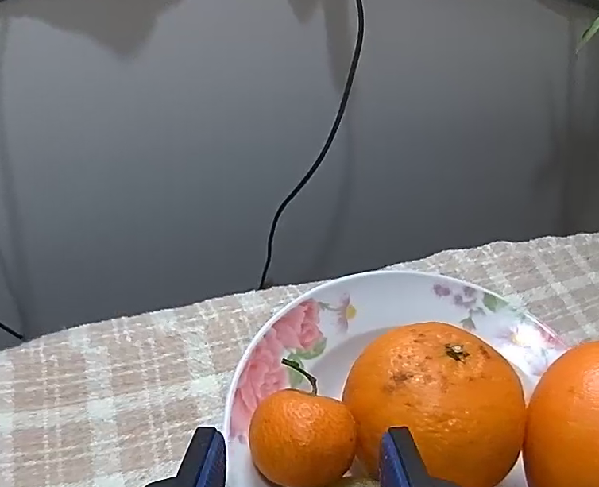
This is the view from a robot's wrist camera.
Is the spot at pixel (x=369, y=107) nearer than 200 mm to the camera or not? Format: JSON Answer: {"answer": false}
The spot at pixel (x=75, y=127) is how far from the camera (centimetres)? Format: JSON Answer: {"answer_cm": 31.1}
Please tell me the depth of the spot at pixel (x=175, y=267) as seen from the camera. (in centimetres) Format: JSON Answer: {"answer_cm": 42.6}
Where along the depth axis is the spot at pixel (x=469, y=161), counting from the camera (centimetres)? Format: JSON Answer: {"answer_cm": 47.6}
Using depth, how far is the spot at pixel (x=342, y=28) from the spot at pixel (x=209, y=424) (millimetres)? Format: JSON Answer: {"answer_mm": 284}
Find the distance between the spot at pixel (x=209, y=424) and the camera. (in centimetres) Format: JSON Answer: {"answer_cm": 19.8}
